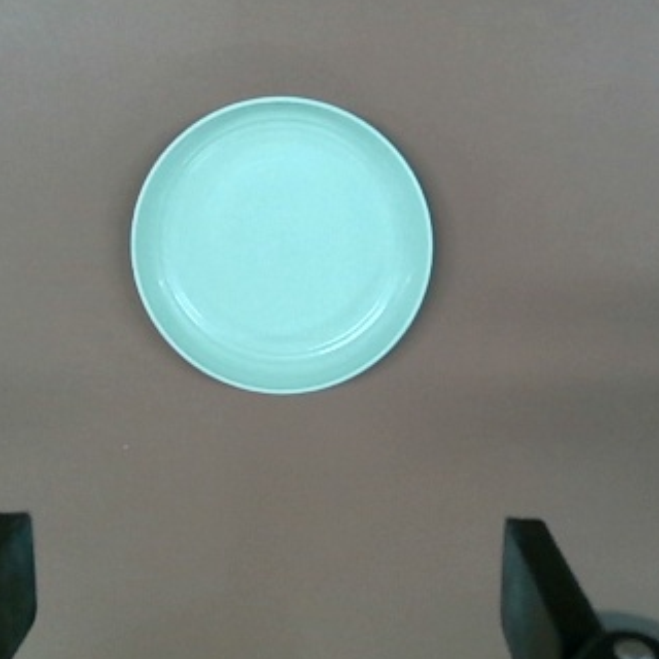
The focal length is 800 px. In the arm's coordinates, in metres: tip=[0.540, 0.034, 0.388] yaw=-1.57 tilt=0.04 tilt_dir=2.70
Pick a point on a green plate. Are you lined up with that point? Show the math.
Green plate: at (279, 246)
Going straight down, the gripper lands at: (315, 249)
Gap right in the picture: about -0.025 m
Gap up in the picture: about 0.003 m
Picture right, in the arm's axes = (cos(yaw), sin(yaw)) = (cos(-1.57), sin(-1.57)) = (0.001, -1.000)
Picture up, in the arm's axes = (-sin(yaw), cos(yaw)) = (1.000, 0.001)
Move = gap right * picture right + gap up * picture up = -0.025 * (0.001, -1.000) + 0.003 * (1.000, 0.001) = (0.003, 0.025) m
New position = tip + move = (0.540, 0.034) + (0.003, 0.025) = (0.543, 0.059) m
Distance to move = sqrt(0.003^2 + 0.025^2) = 0.025 m
Lined up (within 0.02 m)? 0.025 >= 0.02, so no
